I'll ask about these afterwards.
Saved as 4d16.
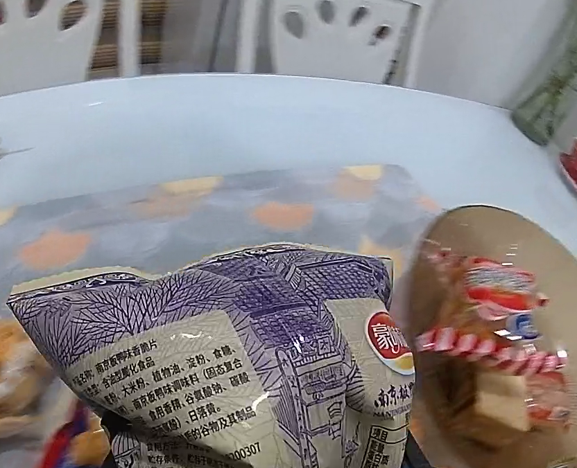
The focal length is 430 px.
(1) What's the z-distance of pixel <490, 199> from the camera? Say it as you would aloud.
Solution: fifty-two centimetres
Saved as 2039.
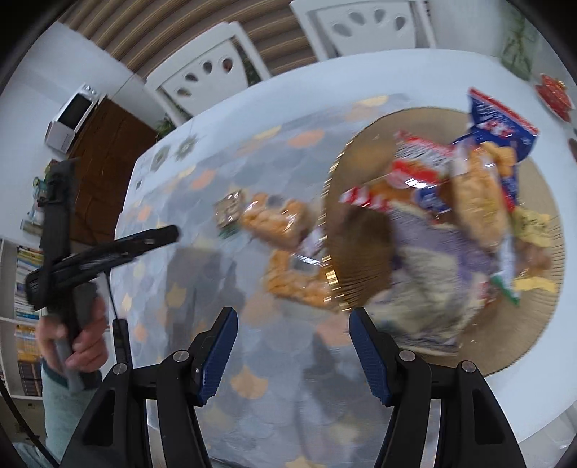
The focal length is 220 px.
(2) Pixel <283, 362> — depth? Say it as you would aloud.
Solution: twenty-four centimetres
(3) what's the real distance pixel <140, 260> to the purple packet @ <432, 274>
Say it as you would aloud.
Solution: forty-nine centimetres
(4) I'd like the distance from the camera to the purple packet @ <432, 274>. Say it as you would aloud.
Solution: twelve centimetres
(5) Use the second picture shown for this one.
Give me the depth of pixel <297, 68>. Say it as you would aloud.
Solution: one hundred twenty-one centimetres
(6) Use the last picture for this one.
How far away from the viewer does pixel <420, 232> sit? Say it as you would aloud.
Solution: twelve centimetres
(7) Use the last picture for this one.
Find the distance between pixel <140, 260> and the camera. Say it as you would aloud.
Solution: thirty-nine centimetres
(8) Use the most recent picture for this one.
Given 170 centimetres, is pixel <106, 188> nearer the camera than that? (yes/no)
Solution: yes
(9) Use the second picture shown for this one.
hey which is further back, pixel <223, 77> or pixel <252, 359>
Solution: pixel <223, 77>
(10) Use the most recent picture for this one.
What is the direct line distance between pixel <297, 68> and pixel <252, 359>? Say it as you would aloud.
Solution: one hundred seventy-eight centimetres
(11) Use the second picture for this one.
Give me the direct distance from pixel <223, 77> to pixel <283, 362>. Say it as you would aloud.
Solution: seventy-three centimetres
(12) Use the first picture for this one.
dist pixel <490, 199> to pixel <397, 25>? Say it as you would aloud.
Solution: thirty-nine centimetres
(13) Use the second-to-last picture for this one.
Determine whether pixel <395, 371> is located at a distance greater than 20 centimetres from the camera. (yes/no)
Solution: no
